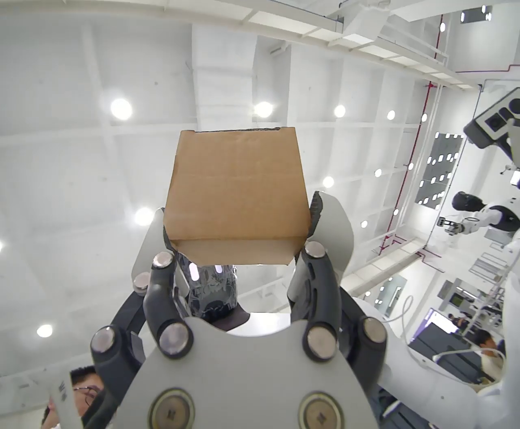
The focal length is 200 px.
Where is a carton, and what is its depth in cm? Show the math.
Position in the image: (236, 191)
Opposite edges: (167, 197), (306, 195)
Span in the image = √((306 - 167)² + (197 - 195)²) = 139 px
True span ≈ 7.7 cm
Distance = focal length × true span / span in the image = 200 × 7.7 / 139 = 11.1 cm
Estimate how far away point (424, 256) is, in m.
4.928
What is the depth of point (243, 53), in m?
3.526
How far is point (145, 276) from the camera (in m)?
0.085
